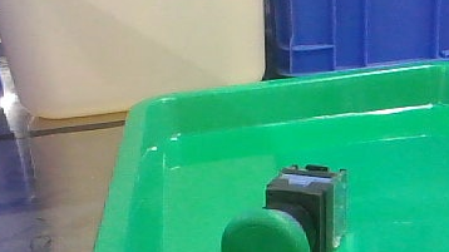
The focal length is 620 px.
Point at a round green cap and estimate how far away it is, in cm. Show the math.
Position in the image: (265, 245)
Endpoints: (222, 250), (310, 250)
Size in the image = 310 - 222 = 88 px
Physical size ≈ 3.7 cm
Depth = focal length × physical size / size in the image = 620 × 3.7 / 88 = 26.1 cm
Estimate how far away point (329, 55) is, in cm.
56.3
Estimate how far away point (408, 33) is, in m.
0.563
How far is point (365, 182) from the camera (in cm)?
36.4
